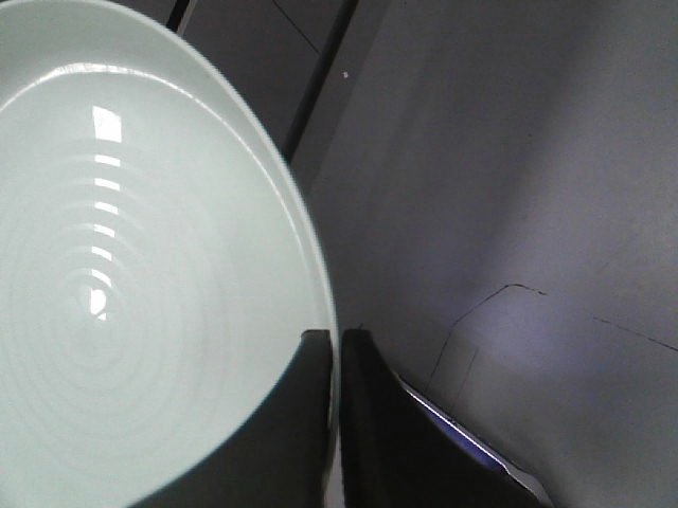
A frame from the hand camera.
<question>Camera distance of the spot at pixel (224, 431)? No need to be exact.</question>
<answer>14 cm.</answer>
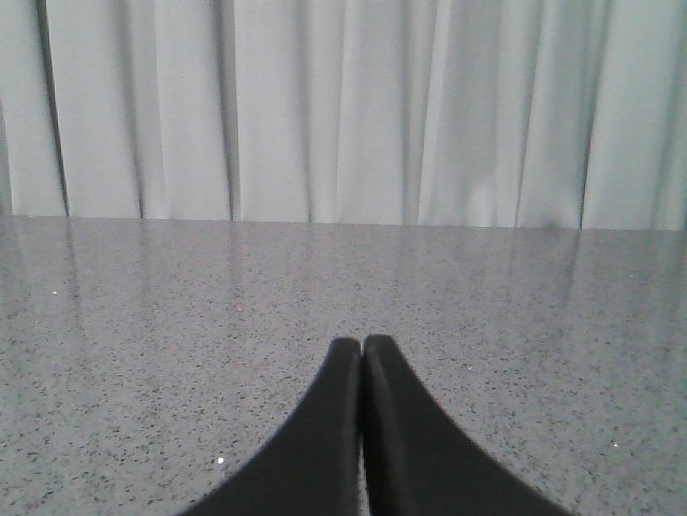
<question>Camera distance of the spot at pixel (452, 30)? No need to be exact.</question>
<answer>68 cm.</answer>
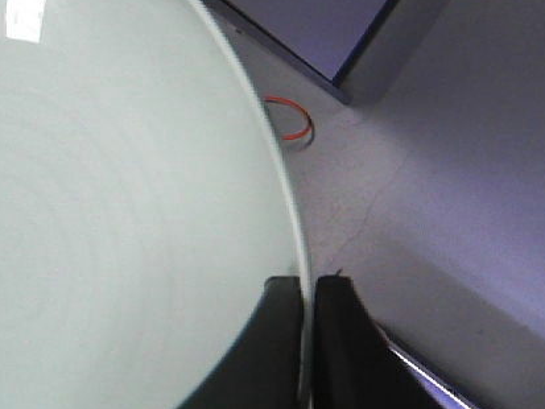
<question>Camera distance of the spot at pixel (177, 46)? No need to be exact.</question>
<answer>14 cm.</answer>
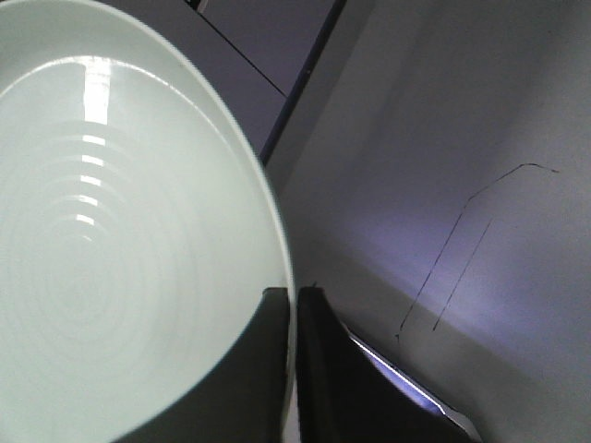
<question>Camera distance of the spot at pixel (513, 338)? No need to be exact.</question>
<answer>92 cm.</answer>
